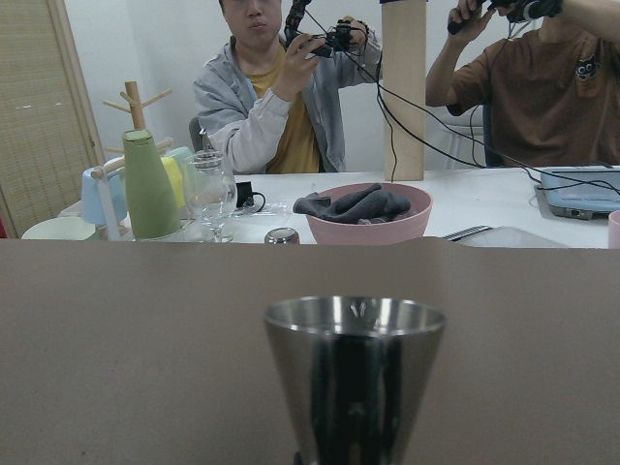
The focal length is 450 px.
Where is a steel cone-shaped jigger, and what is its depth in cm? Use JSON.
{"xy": [354, 357], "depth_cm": 14.3}
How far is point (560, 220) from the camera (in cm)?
80.4
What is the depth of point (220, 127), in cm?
121.7
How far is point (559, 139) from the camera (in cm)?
125.9
